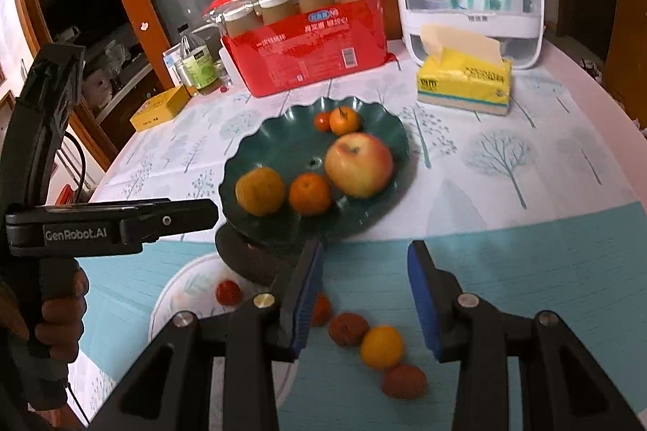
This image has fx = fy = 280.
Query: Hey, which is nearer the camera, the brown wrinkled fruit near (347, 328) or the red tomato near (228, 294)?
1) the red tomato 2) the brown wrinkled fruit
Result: 2
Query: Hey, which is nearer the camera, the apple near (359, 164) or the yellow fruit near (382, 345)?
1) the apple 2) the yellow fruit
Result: 2
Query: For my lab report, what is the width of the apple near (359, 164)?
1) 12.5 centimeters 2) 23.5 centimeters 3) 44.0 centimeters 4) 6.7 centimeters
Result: 4
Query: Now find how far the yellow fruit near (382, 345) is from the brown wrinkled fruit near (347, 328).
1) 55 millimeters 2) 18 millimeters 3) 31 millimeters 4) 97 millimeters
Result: 3
